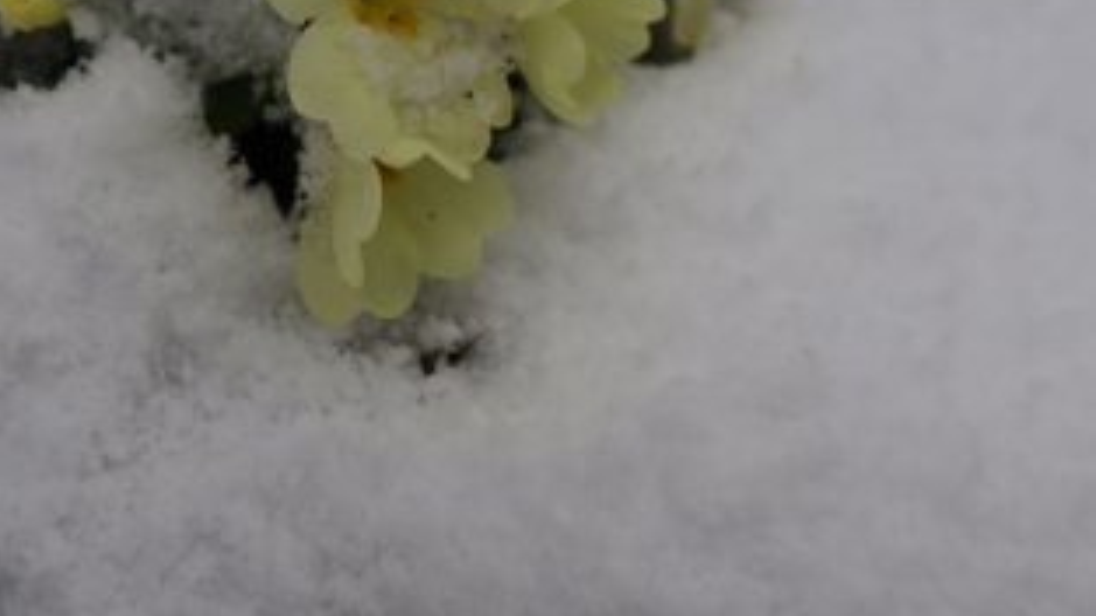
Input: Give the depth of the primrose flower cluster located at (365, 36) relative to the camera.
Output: 22.6cm
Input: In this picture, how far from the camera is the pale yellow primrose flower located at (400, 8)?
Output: 23.1cm
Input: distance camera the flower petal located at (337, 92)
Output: 22.1cm
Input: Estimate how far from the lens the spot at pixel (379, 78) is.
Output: 22.4cm
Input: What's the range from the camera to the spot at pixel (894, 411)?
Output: 22.6cm
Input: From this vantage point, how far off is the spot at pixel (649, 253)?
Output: 24.1cm
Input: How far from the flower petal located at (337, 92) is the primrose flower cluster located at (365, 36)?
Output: 0.8cm
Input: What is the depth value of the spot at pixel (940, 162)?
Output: 25.3cm
